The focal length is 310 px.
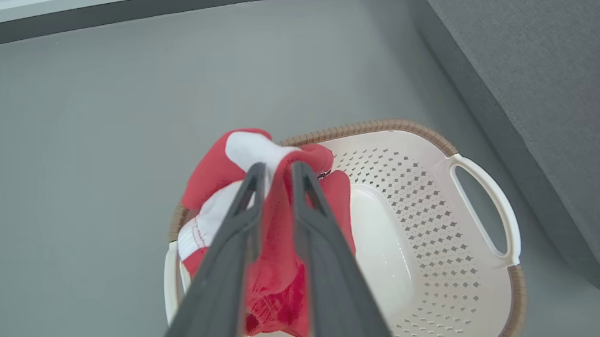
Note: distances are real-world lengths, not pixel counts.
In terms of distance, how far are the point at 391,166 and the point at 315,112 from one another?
16.4cm

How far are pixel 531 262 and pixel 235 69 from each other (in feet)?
1.754

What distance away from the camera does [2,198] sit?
35.3 cm

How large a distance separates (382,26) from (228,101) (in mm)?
329

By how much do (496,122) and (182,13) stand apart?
51.6 cm

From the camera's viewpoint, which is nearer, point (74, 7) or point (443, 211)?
point (443, 211)

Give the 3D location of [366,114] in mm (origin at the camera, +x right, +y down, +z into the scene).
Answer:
(107, -88, 502)

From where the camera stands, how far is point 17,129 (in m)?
0.383

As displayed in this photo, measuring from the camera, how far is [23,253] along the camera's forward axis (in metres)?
0.340

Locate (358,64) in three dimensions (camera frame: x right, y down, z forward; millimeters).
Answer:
(101, -182, 534)

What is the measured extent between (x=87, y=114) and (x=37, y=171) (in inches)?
4.05

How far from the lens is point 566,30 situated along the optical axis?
0.315 m

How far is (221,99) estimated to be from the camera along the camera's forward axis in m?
0.464

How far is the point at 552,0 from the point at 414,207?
0.263m

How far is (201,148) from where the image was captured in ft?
1.420

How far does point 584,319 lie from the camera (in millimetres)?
444

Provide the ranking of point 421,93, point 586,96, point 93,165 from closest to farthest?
1. point 586,96
2. point 93,165
3. point 421,93

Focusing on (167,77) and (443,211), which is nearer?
(443,211)

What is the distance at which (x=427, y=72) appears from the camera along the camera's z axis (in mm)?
549

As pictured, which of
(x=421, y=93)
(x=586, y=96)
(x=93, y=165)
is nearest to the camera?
(x=586, y=96)

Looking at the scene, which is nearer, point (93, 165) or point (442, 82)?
point (93, 165)

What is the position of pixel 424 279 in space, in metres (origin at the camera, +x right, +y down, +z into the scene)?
(0.151, 0.135, 0.379)

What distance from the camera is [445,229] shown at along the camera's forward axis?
1.151ft
